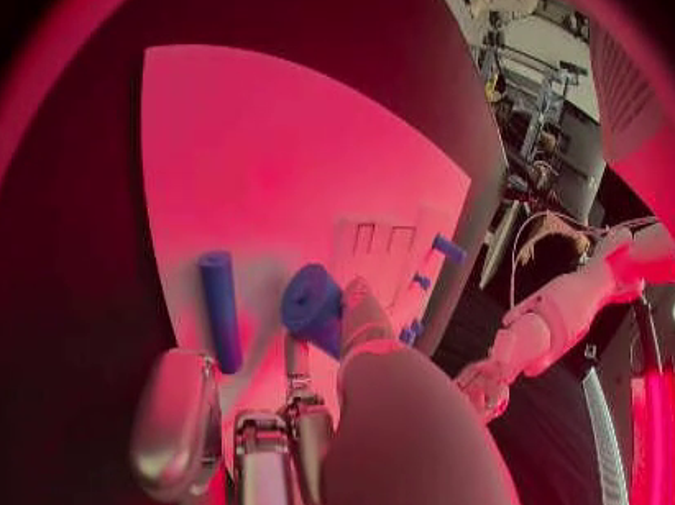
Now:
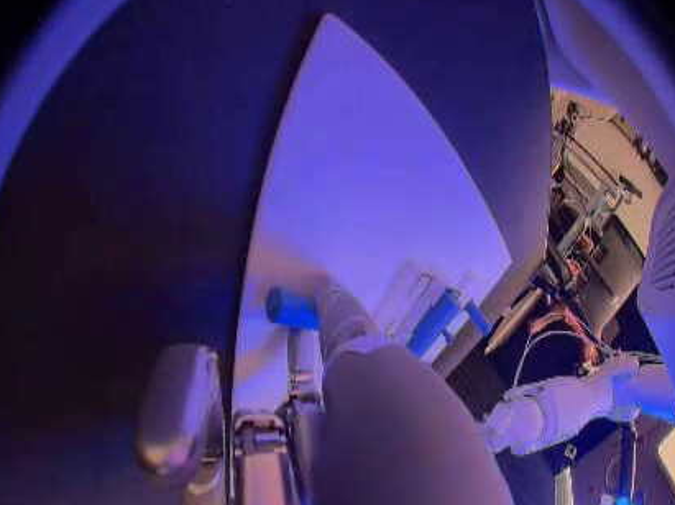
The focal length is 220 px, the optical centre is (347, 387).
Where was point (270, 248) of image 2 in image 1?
[180, 270]
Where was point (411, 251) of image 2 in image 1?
[342, 205]
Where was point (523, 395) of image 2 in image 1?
[522, 314]
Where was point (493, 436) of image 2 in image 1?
[502, 368]
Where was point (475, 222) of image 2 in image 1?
[408, 147]
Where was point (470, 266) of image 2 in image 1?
[423, 198]
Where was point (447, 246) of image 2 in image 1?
[385, 184]
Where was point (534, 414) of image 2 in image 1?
[538, 327]
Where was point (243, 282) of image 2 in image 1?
[168, 314]
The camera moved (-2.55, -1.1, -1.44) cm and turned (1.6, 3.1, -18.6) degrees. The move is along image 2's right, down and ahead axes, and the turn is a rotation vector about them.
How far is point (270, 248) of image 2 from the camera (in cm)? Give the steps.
In image 1: (180, 270)
Lens distortion: too large to triangulate
Depth: about 8.5 cm
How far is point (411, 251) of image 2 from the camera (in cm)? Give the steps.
In image 1: (342, 205)
Lens distortion: too large to triangulate
Depth: about 14.1 cm
